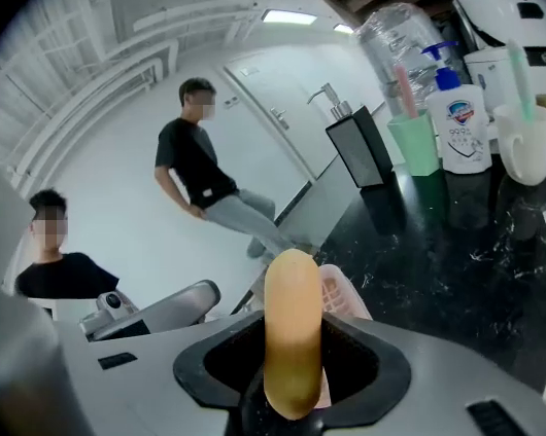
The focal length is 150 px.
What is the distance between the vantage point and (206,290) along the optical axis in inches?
4.19

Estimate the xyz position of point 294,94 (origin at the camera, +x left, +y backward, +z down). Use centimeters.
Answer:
(-26.2, -198.8, -183.2)

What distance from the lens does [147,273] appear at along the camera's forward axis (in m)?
1.342

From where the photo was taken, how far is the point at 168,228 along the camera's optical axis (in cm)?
143.0

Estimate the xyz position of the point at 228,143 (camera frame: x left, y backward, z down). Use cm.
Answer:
(49.6, -163.4, -81.6)

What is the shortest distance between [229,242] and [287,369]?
1707 mm

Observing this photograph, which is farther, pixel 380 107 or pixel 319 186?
pixel 380 107

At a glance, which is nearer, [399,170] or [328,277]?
[328,277]

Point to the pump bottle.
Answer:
(464, 115)

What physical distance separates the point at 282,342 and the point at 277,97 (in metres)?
2.495

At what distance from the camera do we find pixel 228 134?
1626 mm

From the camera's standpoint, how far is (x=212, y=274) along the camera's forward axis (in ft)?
5.309

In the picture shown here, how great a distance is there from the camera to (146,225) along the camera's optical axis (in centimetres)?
134.0

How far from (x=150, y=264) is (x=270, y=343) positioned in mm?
1835

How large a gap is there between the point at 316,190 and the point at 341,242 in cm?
182.3

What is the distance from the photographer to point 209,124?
1536 millimetres

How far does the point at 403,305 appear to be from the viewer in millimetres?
93

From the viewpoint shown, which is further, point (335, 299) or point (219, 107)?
point (219, 107)
